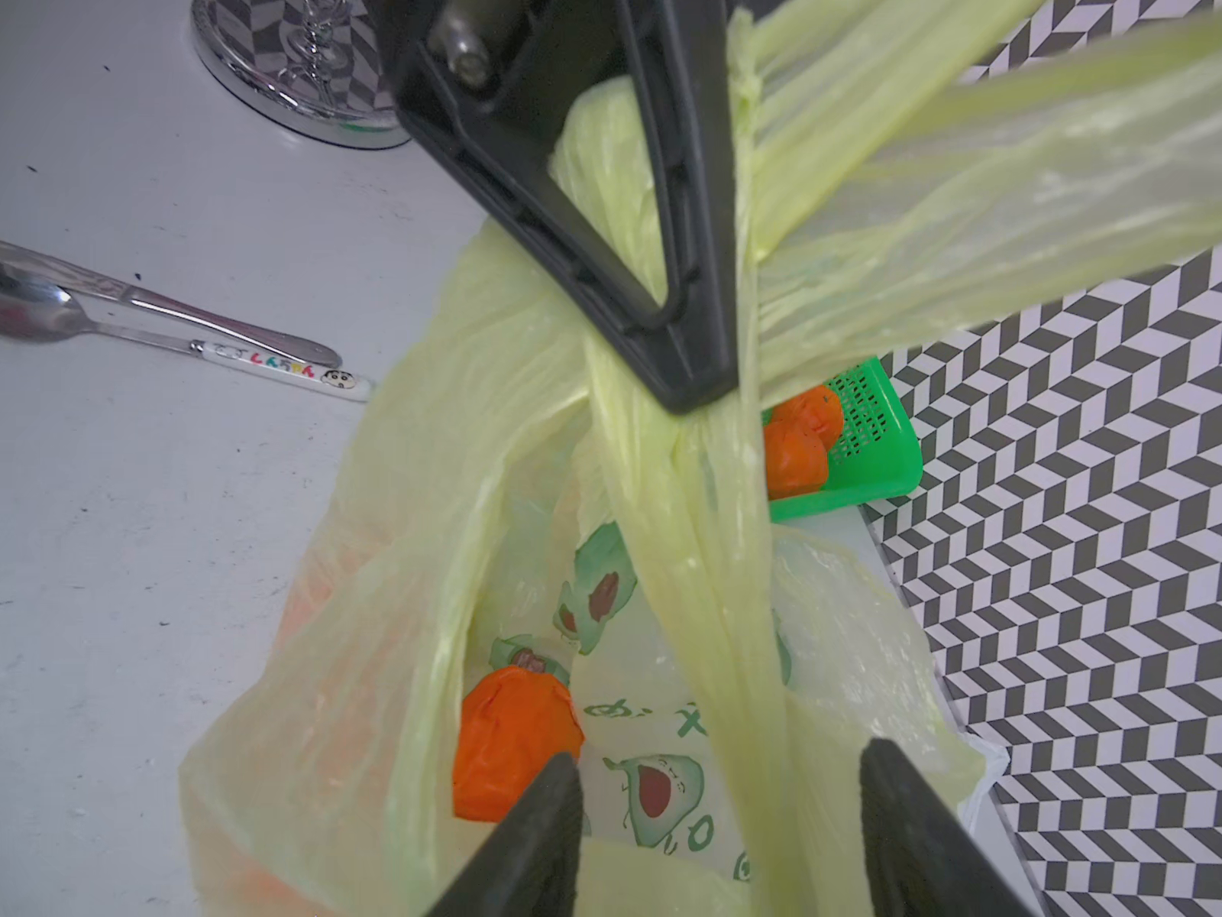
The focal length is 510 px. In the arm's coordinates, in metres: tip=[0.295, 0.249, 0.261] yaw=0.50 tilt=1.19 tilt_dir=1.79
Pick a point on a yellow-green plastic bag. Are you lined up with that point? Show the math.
Yellow-green plastic bag: at (934, 205)
Spot straight below the gripper: (410, 837)
Offset right in the picture ~ -0.012 m, after correcting for the viewing angle (in raw pixels, the point is right of the landing spot)
Offset up in the picture ~ 0.057 m
Picture right, in the arm's axes = (cos(yaw), sin(yaw)) = (cos(0.50), sin(0.50)) = (0.878, 0.479)
Picture up, in the arm's axes = (-sin(yaw), cos(yaw)) = (-0.479, 0.878)
Move = offset right * picture right + offset up * picture up = -0.012 * (0.878, 0.479) + 0.057 * (-0.479, 0.878) = (-0.038, 0.044) m
Target = tip + move = (0.295, 0.249) + (-0.038, 0.044) = (0.257, 0.293) m
Length of the move = sqrt((-0.038)**2 + 0.044**2) = 0.058 m
Lined up (within 0.02 m)? 0.058 >= 0.02, so no
